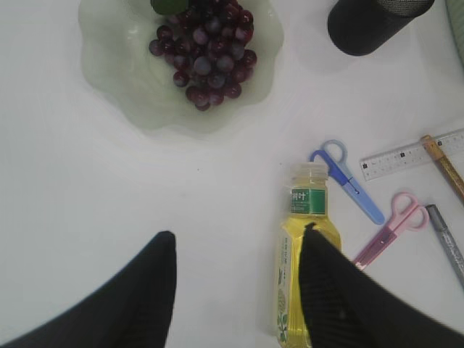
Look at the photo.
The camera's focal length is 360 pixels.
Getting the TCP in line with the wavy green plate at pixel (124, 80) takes 12.7 cm to the left and 1.3 cm up.
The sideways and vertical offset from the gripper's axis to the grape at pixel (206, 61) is 3.1 cm to the left and 3.7 cm up.
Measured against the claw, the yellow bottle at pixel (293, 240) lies right.
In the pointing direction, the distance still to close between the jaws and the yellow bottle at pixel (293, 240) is 22.6 cm.
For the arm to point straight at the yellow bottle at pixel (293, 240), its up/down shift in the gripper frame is 14.2 cm down.
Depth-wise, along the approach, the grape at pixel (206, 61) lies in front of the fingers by 28.5 cm.
